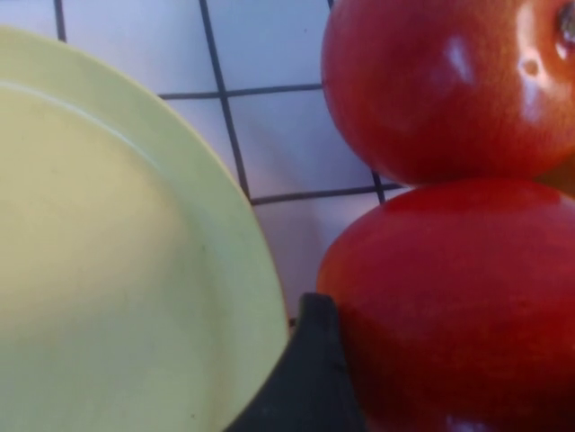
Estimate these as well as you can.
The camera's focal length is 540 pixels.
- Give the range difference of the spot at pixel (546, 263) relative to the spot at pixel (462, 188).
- approx. -0.022 metres
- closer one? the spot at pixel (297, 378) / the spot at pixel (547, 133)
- the spot at pixel (297, 378)
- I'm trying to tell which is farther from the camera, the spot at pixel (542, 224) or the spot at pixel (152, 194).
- the spot at pixel (152, 194)
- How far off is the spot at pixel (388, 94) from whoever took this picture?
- approx. 0.130 metres
